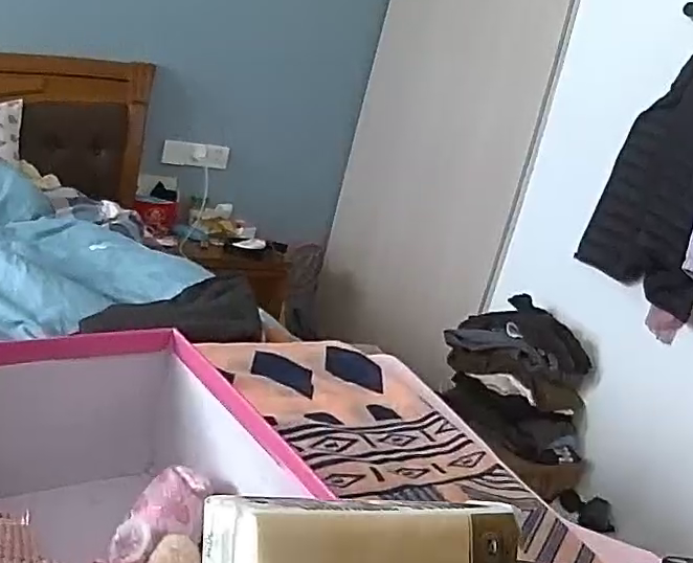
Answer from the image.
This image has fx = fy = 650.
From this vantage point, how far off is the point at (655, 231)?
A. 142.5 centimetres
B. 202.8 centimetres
A. 142.5 centimetres
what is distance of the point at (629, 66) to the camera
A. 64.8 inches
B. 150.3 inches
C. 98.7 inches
A. 64.8 inches
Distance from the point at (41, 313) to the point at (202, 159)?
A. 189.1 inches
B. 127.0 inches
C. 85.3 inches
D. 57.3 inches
D. 57.3 inches
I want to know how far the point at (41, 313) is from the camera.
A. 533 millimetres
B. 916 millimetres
B. 916 millimetres
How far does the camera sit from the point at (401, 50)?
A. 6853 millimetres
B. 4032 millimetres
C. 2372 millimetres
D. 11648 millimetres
C. 2372 millimetres
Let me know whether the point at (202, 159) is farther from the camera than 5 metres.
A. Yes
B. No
B. No
